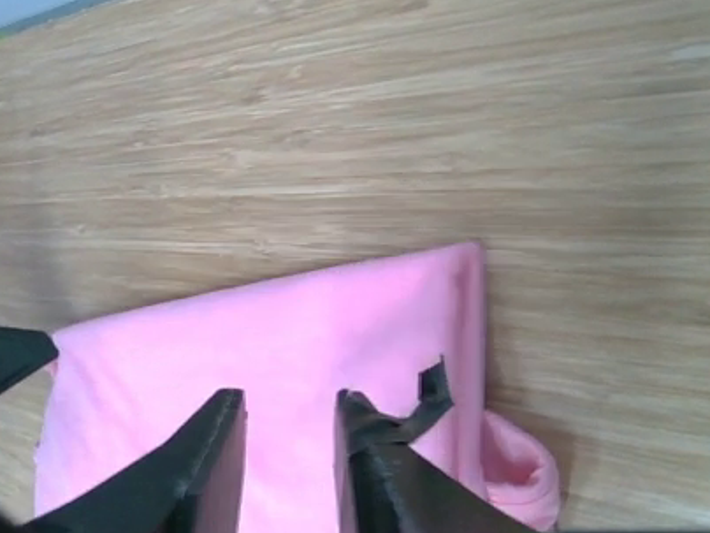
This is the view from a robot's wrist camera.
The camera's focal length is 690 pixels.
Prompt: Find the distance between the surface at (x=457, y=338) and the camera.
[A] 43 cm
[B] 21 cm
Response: B

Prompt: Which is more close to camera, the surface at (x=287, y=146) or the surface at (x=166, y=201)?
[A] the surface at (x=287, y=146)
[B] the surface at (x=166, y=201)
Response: A

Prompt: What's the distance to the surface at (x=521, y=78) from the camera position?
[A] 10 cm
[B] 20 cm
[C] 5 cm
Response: B

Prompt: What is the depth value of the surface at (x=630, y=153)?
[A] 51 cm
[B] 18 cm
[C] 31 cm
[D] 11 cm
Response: B

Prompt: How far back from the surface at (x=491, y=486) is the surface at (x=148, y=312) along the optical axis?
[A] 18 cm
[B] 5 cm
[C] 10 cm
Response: C

